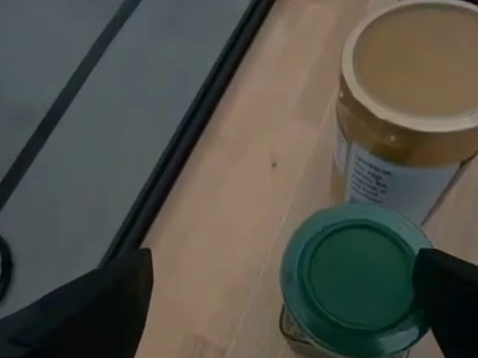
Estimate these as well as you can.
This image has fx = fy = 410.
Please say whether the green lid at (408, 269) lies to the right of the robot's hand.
Yes
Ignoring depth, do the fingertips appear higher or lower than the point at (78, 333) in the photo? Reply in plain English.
The fingertips are higher in the photo.
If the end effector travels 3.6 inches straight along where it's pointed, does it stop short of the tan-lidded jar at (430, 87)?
No
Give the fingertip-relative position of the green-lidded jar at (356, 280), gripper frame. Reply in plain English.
It's 0.7 inches right, 0.2 inches down and 0.0 inches forward.
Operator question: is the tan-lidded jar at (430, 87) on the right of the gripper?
Yes
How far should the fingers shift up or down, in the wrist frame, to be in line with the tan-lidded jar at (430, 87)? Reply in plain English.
Just 1.7 inches up.
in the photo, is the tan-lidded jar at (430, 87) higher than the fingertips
Yes.
